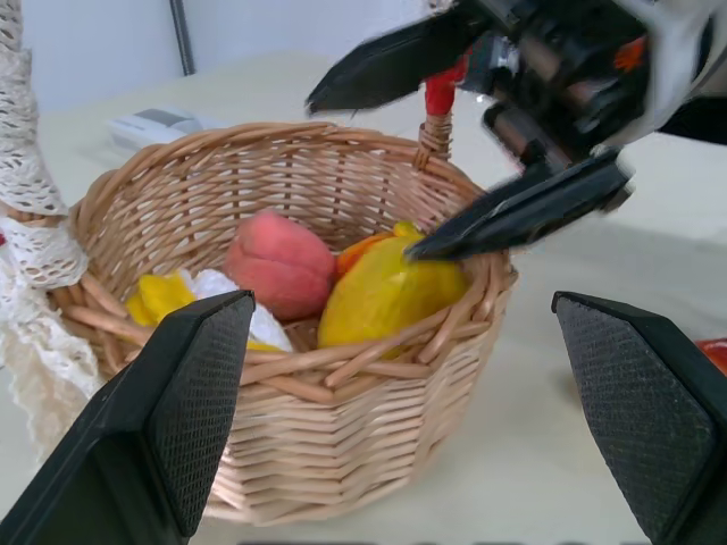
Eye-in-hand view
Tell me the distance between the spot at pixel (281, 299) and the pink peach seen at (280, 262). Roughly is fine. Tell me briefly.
Best guess: 2 centimeters.

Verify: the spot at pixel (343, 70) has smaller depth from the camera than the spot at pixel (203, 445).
no

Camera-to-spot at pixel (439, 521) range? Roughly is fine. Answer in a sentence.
The camera is 19 centimeters from the spot at pixel (439, 521).

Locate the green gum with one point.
I can't spot any green gum.

